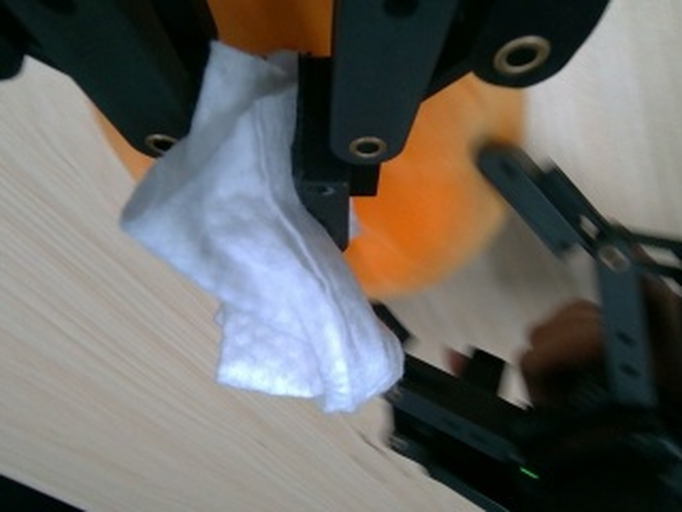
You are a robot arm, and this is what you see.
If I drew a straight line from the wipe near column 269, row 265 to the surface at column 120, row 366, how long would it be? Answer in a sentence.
From the wipe near column 269, row 265 to the surface at column 120, row 366 it is 29.2 cm.

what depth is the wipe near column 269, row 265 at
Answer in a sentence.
The image puts the wipe near column 269, row 265 at a depth of 7.5 cm.

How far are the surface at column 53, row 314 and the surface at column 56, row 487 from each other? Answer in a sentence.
The direct distance between the surface at column 53, row 314 and the surface at column 56, row 487 works out to 26.5 cm.

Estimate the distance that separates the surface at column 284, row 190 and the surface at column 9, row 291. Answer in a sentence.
The segment joining the surface at column 284, row 190 and the surface at column 9, row 291 has a length of 27.8 cm.

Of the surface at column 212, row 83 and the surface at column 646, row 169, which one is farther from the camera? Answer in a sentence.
Looking at the surface at column 646, row 169 and the surface at column 212, row 83, the one further back is the surface at column 646, row 169.

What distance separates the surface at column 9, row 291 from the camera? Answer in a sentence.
The distance from the camera to the surface at column 9, row 291 is 27.5 cm.

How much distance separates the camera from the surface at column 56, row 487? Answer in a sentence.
The surface at column 56, row 487 appears at a camera distance of 44.7 cm.

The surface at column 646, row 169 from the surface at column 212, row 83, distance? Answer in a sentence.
A straight line from the surface at column 646, row 169 to the surface at column 212, row 83 would be 21.9 cm long.

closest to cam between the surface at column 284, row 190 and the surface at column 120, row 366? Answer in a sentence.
Between the surface at column 120, row 366 and the surface at column 284, row 190, the nearer to the camera turns out to be the surface at column 284, row 190.

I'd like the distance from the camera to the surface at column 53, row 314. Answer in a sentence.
The camera sees the surface at column 53, row 314 at a depth of 28.8 cm.

